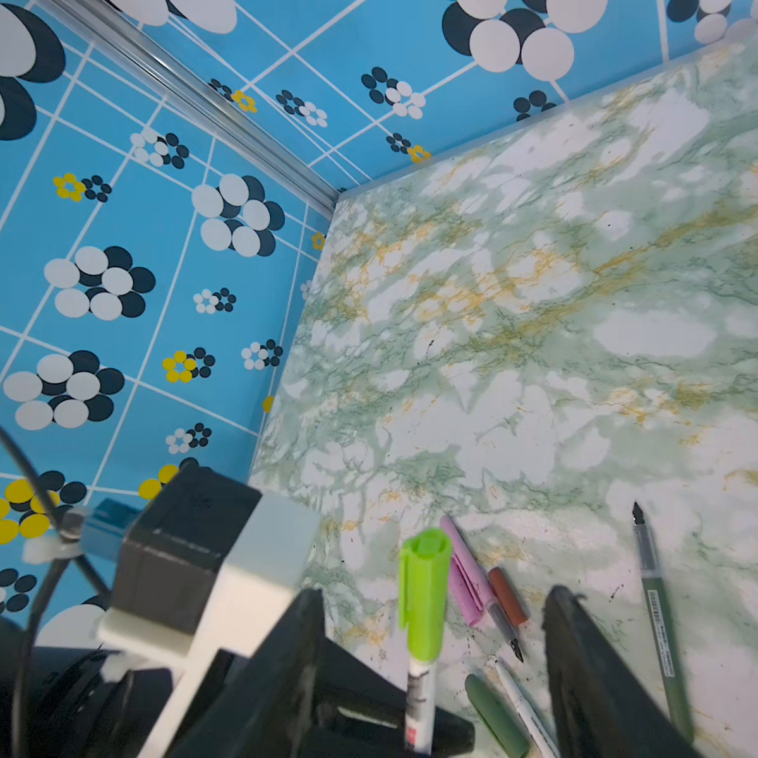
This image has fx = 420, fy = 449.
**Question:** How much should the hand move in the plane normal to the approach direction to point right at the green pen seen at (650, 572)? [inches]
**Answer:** right: 5.6in and down: 5.6in

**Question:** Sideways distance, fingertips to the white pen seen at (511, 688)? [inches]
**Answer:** right: 2.4in

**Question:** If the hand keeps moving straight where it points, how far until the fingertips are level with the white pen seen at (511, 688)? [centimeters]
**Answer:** about 11.3cm

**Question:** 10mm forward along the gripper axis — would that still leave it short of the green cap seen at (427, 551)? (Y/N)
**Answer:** Y

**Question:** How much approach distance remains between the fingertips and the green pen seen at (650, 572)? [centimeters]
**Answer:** about 12.3cm

